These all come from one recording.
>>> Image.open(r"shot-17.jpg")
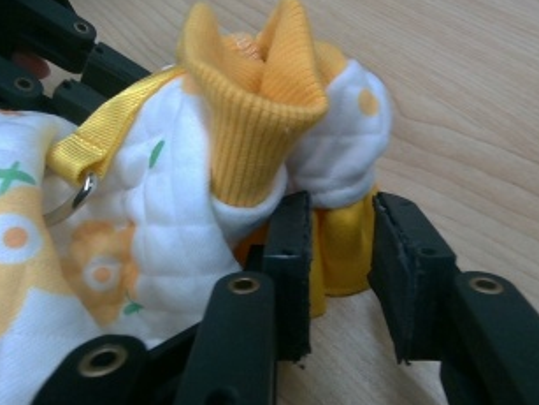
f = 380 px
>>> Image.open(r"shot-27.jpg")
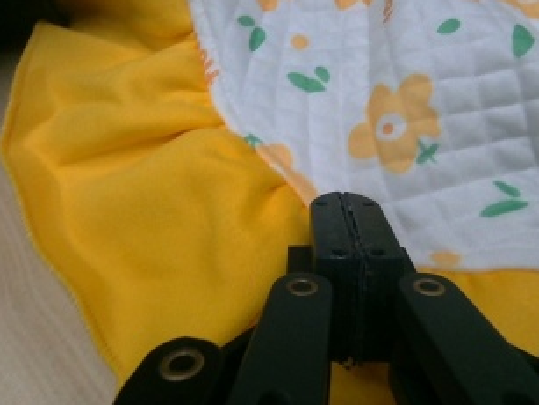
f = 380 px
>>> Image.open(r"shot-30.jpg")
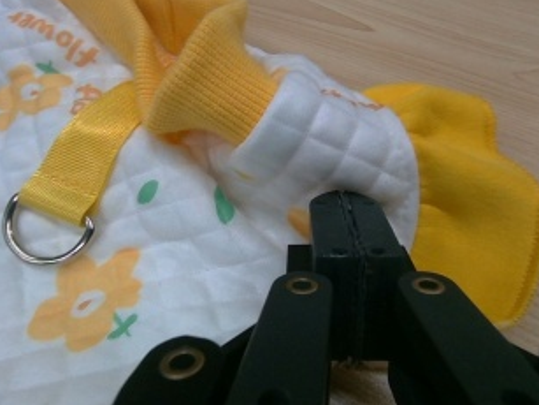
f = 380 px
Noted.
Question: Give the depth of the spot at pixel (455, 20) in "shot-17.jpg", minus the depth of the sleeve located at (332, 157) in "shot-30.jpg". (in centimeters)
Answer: 8.6

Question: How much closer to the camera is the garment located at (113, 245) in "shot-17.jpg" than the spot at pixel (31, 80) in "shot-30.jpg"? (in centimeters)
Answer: 2.5

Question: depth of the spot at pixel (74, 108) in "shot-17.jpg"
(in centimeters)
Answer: 13.0

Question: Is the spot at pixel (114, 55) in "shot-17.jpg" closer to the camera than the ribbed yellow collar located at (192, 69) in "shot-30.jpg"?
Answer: no

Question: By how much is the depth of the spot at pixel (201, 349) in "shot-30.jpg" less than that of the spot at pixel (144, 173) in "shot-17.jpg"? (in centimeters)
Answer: 3.5

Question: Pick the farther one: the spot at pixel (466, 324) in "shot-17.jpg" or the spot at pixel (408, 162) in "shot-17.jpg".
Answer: spot at pixel (408, 162) in "shot-17.jpg"

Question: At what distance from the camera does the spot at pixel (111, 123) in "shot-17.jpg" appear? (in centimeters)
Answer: 9.8

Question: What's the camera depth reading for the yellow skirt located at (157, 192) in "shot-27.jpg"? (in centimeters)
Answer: 10.1

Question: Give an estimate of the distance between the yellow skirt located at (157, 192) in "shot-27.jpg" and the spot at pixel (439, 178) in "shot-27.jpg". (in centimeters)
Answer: 7.4

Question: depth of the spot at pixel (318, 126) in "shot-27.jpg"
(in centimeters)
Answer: 12.0

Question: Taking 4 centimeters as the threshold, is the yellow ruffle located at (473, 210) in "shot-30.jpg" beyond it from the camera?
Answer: yes

